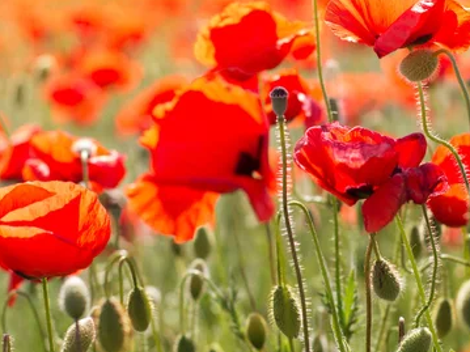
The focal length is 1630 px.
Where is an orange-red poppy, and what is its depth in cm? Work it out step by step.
Position in the image: (203, 158)
Edges: (155, 229), (249, 92)
Apparent size = sqrt((249 - 155)^2 + (229 - 92)^2) = 166 px
Actual size: about 6.8 cm
Depth = focal length * actual size / apparent size = 1630 * 6.8 / 166 = 66.8 cm
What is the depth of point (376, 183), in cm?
57.9
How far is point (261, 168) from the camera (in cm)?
66.4
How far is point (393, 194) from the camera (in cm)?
57.1
